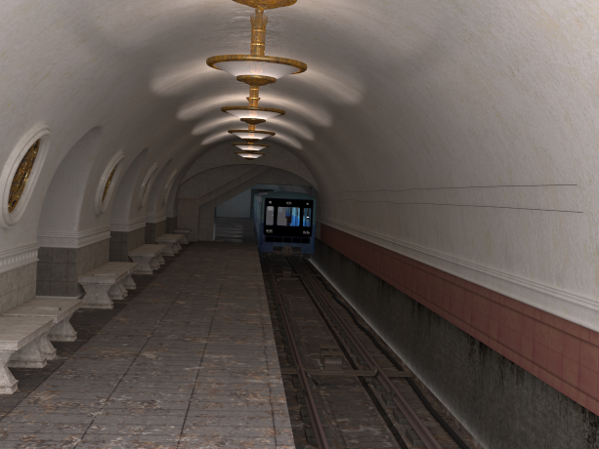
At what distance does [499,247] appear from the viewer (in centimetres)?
977

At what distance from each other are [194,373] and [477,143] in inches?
157

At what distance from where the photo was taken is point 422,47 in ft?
28.3

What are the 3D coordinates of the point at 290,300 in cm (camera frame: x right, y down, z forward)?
(-26, 225, 2590)

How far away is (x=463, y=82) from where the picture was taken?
856 centimetres

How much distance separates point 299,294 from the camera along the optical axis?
27.5 m

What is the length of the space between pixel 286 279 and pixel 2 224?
22.7 metres

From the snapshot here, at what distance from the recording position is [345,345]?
17696 millimetres

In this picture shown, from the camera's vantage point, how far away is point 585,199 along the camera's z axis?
704cm

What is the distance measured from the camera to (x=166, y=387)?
8.73m

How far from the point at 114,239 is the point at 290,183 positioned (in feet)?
51.9

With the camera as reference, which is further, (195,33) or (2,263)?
(195,33)

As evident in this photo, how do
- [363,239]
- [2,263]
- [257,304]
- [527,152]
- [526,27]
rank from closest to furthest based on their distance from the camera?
[526,27], [527,152], [2,263], [257,304], [363,239]

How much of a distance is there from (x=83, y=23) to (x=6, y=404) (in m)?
3.49

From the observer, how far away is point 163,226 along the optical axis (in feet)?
94.0

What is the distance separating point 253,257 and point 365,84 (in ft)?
50.7

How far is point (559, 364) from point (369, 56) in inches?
174

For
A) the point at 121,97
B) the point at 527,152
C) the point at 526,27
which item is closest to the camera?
the point at 526,27

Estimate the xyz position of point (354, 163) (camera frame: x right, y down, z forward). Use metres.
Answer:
(1.26, -1.41, 19.89)

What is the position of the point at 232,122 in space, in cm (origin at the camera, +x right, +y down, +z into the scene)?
(-188, -286, 2429)

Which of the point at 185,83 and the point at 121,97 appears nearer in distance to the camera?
the point at 121,97

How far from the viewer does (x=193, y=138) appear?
24374 millimetres
